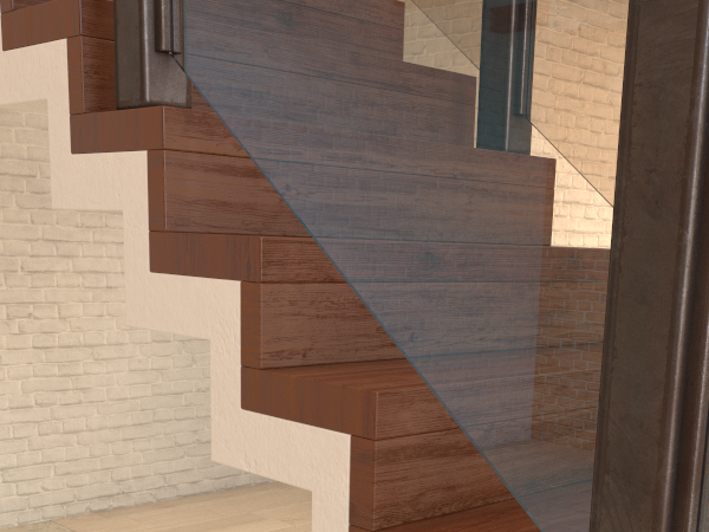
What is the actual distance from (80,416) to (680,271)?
15.8 ft

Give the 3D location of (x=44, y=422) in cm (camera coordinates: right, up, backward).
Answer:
(-157, -79, -531)

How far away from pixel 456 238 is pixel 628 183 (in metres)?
0.28

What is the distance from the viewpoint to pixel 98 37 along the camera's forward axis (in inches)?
75.1

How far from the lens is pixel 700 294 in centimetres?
103

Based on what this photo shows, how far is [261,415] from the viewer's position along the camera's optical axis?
1525mm

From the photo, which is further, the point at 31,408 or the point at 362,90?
the point at 31,408

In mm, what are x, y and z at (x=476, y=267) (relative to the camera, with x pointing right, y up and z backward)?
(149, -2, -1274)

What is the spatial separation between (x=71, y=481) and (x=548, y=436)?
4.64 metres

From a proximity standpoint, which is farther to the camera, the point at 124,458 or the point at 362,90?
the point at 124,458

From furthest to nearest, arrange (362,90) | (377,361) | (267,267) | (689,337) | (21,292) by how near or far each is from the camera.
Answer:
(21,292) → (377,361) → (267,267) → (362,90) → (689,337)

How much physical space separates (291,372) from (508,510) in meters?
0.38

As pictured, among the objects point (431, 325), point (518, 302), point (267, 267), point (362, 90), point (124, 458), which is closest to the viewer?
point (518, 302)

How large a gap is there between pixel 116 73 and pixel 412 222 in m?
0.70

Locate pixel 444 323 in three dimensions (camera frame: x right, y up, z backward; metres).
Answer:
(0.11, -0.07, -1.31)

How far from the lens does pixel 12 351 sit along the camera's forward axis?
17.1 feet

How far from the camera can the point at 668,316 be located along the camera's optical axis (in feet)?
3.37

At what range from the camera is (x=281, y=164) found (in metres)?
1.56

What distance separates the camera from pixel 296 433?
57.6 inches

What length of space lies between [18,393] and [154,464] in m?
0.87

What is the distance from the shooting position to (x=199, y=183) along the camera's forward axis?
1.75 m

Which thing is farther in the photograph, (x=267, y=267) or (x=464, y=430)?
(x=267, y=267)

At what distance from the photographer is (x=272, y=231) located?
1847 millimetres
